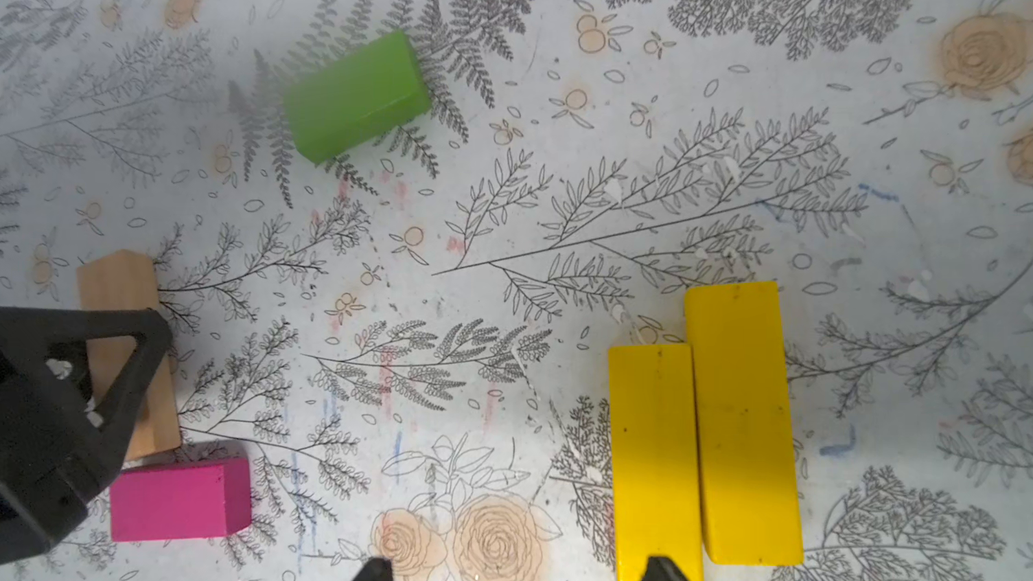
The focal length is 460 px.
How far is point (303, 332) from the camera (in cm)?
21.3
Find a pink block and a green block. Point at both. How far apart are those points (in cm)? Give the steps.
Pink block: pixel (180, 500), depth ~ 19.9 cm
Green block: pixel (353, 97), depth ~ 19.9 cm
Gap across the image ~ 17.9 cm
Depth gap = 19.9 - 19.9 = 0.0 cm
Distance = sqrt(gap across the image**2 + depth gap**2) = sqrt(17.9**2 + 0.0**2) = 17.9 cm
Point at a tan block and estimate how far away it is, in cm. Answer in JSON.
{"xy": [118, 293], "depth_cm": 21.7}
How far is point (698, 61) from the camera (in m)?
0.187
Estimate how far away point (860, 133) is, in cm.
17.4
